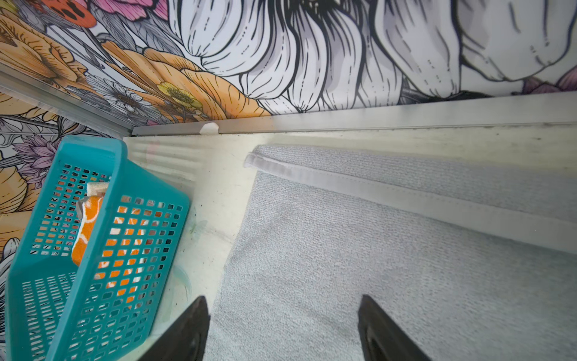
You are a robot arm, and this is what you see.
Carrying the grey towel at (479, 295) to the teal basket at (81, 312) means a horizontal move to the left in the frame.
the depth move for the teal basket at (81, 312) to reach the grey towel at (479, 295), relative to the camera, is closer
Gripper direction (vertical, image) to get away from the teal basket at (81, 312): up.
